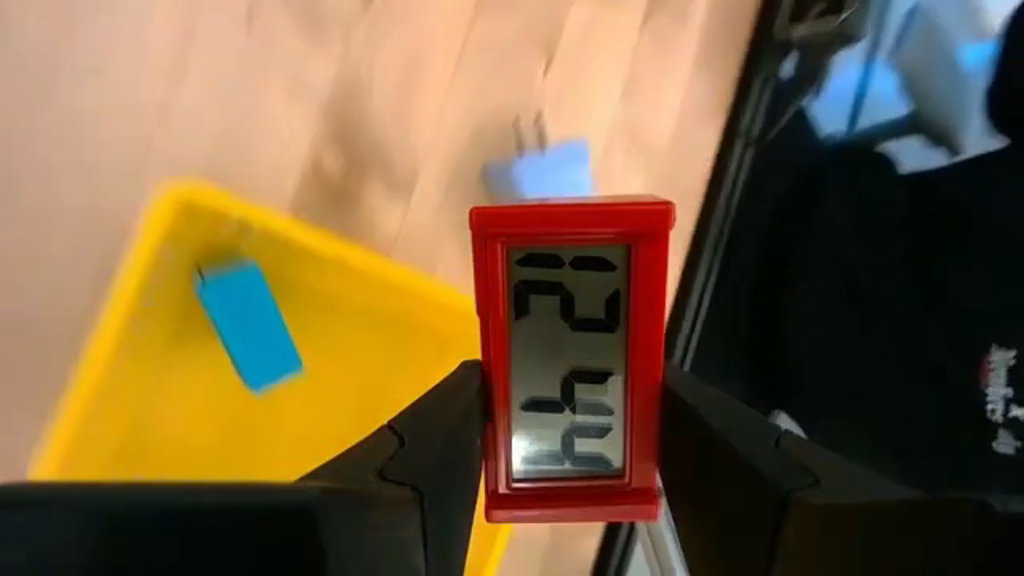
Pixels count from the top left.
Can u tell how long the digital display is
Around 5.9 cm long.
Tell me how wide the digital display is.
It measures about 3.2 cm.
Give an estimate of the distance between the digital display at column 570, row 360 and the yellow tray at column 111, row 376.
About 17.7 cm apart.
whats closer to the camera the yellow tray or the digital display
The digital display is in front.
